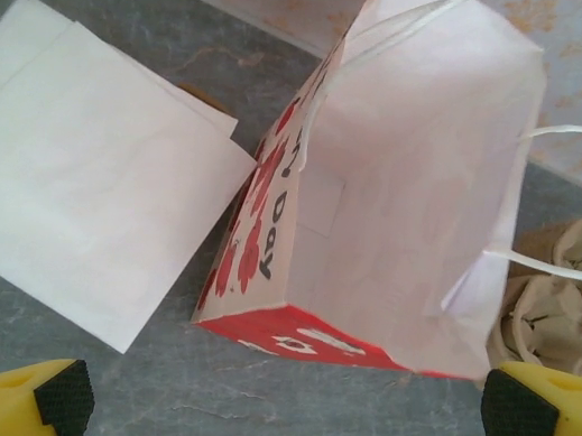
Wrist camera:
(1) Is the separation between the spot at pixel (x=548, y=434) and the camera under 2 inches?
Solution: no
(2) What distance is the spot at pixel (x=248, y=158) from the camera at? Write numbers in words.
Solution: sixteen inches
(3) Tell me how far it is between the spot at pixel (x=241, y=323) and the spot at pixel (x=247, y=66). Write numbers in words.
Solution: thirteen inches
(4) What depth does the camera see the spot at pixel (x=241, y=323) at? Write numbers in words.
Solution: eleven inches
(5) How much more remote from the camera is the spot at pixel (x=247, y=66) than the spot at pixel (x=5, y=59)? Write numbers in words.
Solution: six inches
(6) Please report the distance between the lens and the spot at pixel (x=138, y=406). Write numbers in words.
Solution: fifteen inches
(7) What distance separates the spot at pixel (x=548, y=434) from the spot at pixel (x=390, y=250)? Write numbers in words.
Solution: eleven inches
